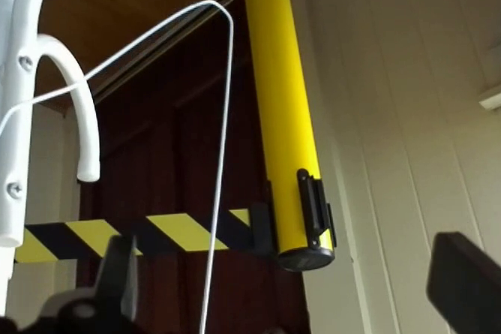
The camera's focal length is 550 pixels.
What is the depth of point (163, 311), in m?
1.46
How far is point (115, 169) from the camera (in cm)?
187.3
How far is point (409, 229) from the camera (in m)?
1.02
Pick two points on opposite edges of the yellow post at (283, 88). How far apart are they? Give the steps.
Actual span ≈ 6.2 cm
Edges: (257, 92), (303, 86)
Span in the image = √((303 − 257)² + (92 − 86)²) = 46 px
